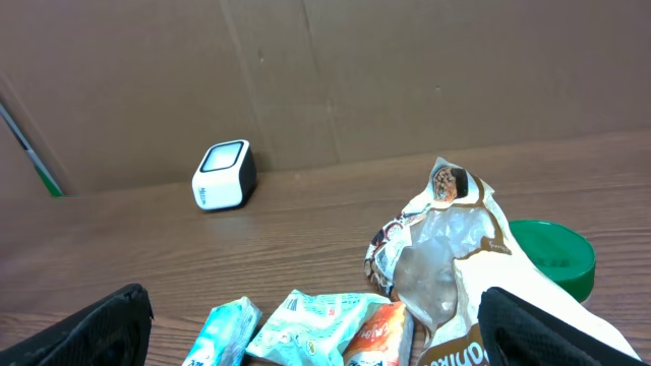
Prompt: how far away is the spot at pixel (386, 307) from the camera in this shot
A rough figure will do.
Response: Around 26 centimeters.

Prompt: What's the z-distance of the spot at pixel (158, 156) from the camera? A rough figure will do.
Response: Around 76 centimeters.

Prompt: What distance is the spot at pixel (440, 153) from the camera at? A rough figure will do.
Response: Around 59 centimeters.

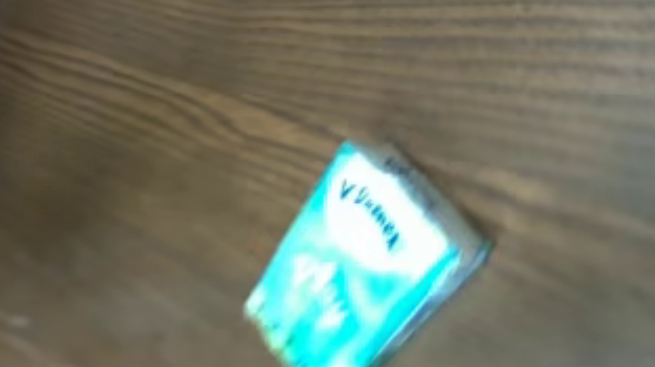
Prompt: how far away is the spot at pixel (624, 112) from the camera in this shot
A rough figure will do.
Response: Around 18 centimeters.

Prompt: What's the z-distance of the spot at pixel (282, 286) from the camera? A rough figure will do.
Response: Around 23 centimeters.

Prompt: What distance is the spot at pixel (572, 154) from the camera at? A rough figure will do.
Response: Around 19 centimeters.

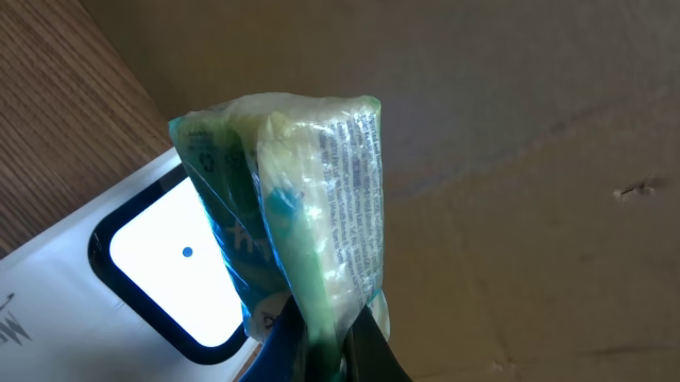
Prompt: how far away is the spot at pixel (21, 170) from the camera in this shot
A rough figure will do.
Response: Around 17 centimeters.

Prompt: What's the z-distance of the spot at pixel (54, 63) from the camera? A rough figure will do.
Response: Around 20 centimeters.

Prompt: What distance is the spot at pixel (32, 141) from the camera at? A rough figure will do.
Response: Around 17 centimeters.

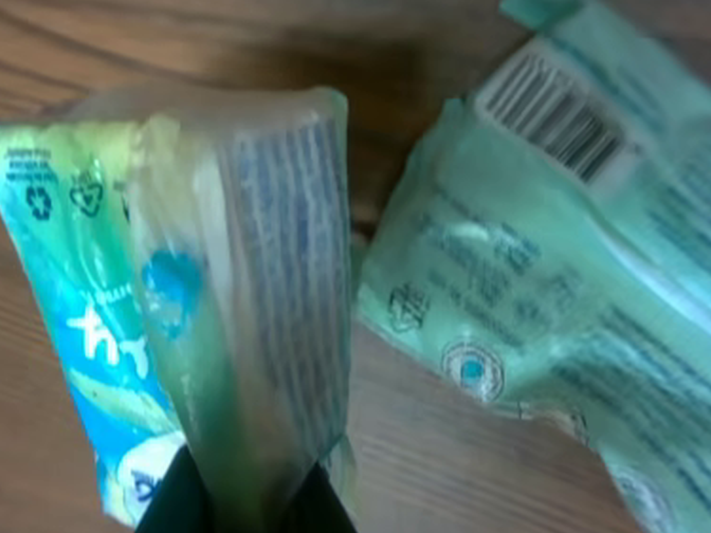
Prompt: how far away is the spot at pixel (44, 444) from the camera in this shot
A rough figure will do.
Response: Around 20 centimeters.

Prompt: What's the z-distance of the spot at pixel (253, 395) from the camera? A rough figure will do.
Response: Around 7 centimeters.

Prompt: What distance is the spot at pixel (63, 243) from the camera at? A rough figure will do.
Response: Around 8 centimeters.

